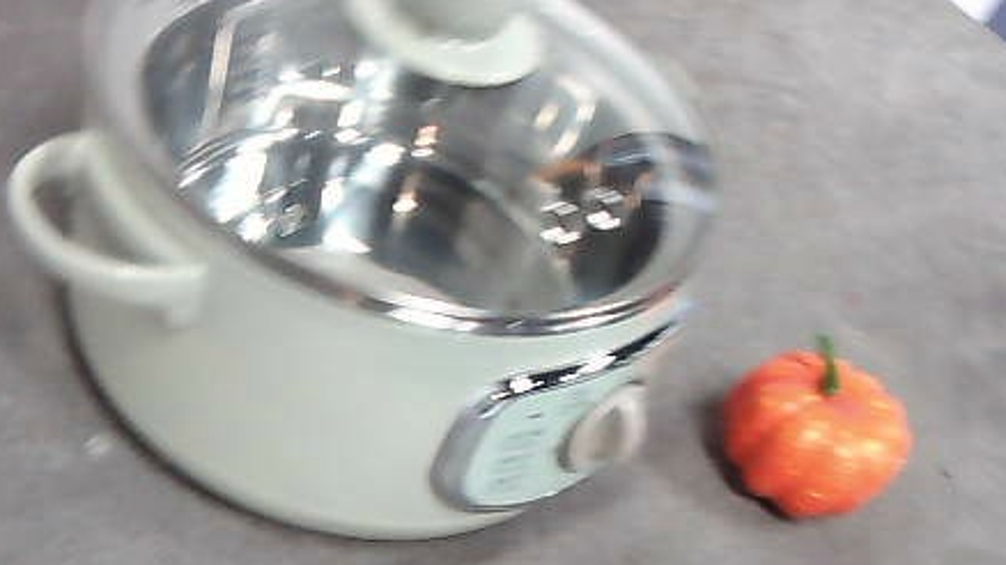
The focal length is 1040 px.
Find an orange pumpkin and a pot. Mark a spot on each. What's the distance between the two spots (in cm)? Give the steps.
Orange pumpkin: pixel (821, 437), depth: about 47.2 cm
Pot: pixel (391, 203), depth: about 50.4 cm
Gap in the image plane: about 22.6 cm
Depth gap = 50.4 - 47.2 = 3.2 cm
Total distance = sqrt(gap in the image plane^2 + depth gap^2) = sqrt(22.6^2 + 3.2^2) = 22.8 cm
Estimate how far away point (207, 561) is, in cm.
40.9
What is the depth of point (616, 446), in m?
0.38
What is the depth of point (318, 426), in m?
0.35
